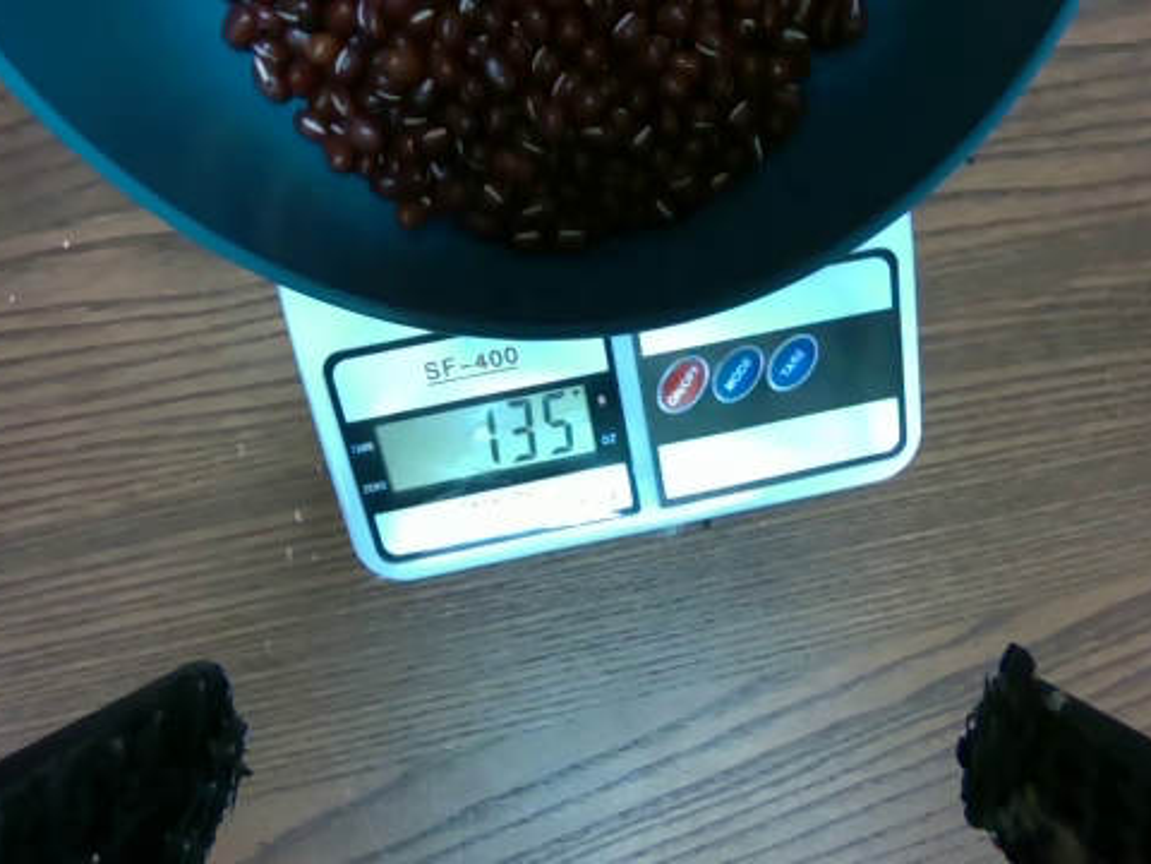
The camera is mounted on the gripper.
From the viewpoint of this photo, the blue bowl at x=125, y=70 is 12 cm away.
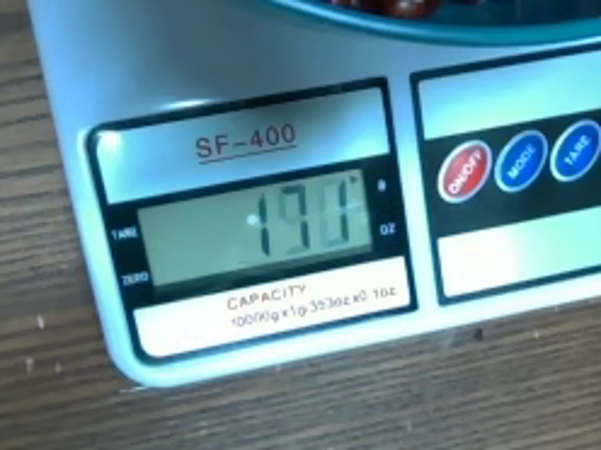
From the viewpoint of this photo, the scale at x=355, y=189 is 19 cm away.
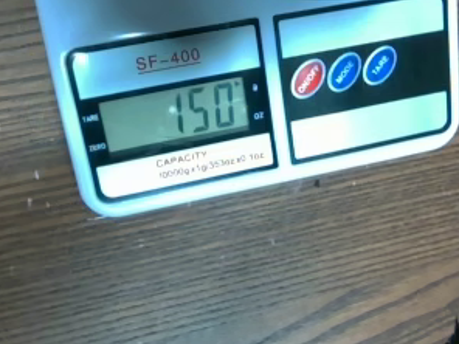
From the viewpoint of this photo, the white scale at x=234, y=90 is 18 cm away.
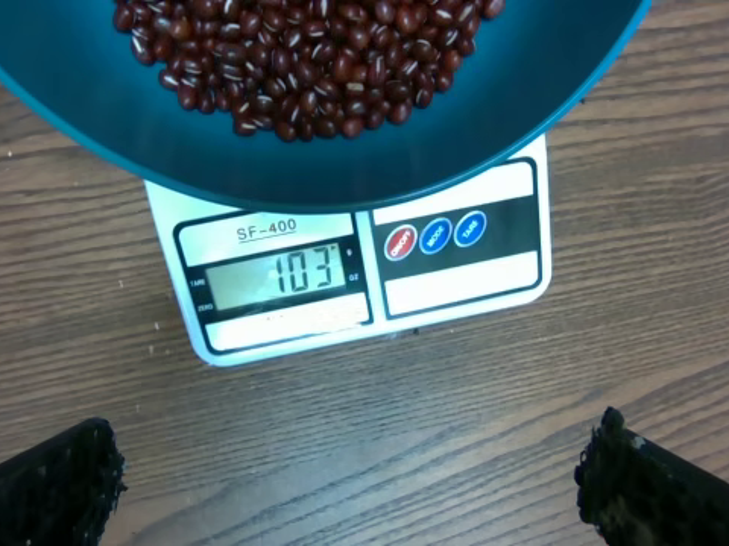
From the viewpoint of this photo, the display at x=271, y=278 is 19 cm away.
